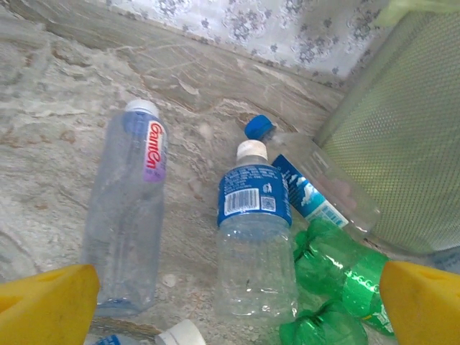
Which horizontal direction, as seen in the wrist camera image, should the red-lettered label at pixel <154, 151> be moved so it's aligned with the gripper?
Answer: right
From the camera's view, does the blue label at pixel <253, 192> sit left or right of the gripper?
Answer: right
